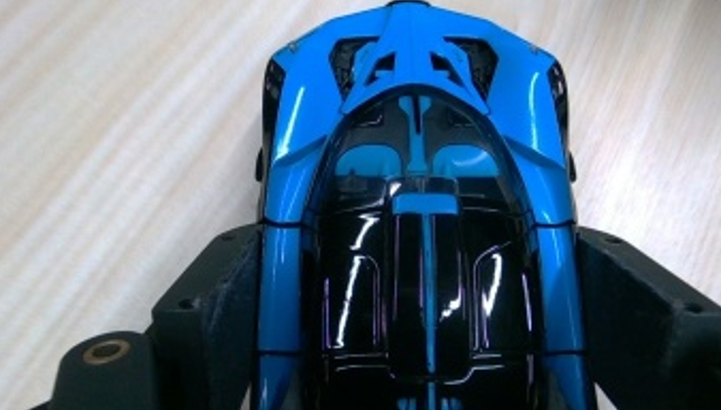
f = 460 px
**What's the spatial distance between the point at (495, 11) and the point at (197, 112)?
A: 60 millimeters
B: 146 millimeters
C: 39 millimeters
D: 94 millimeters**
D: 94 millimeters

**What's the spatial distance between the point at (261, 33) and the point at (47, 24)?
A: 67 millimeters
B: 136 millimeters**
A: 67 millimeters

**What's the spatial distance between the point at (99, 210) and the point at (628, 308)?
A: 196 millimeters
B: 125 millimeters**
B: 125 millimeters

**Estimate the distance between the camera and the point at (261, 33).
A: 681 millimeters
B: 312 millimeters
C: 143 millimeters**
C: 143 millimeters

**What distance separates the point at (197, 112) from the camera?
A: 134 millimeters
B: 547 millimeters
C: 271 millimeters
D: 1104 millimeters**
A: 134 millimeters

**Of the two, the point at (69, 146) and the point at (628, 308), which is closest to the camera?
A: the point at (628, 308)
B: the point at (69, 146)**
A: the point at (628, 308)

**Farther one, the point at (99, 210) or the point at (47, 24)?
A: the point at (99, 210)
B: the point at (47, 24)**
B: the point at (47, 24)

**depth from camera for the point at (495, 11)
A: 77 millimeters
B: 42 millimeters
C: 142 millimeters**
C: 142 millimeters

